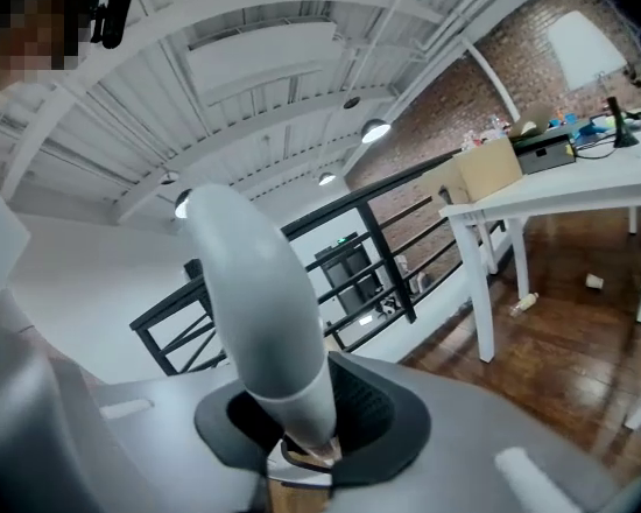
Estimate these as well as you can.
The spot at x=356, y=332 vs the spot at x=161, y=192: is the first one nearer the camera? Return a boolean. False
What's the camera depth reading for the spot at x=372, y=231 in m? Somewhere near 0.95 meters.
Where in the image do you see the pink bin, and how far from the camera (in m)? The camera can't see the pink bin from here.
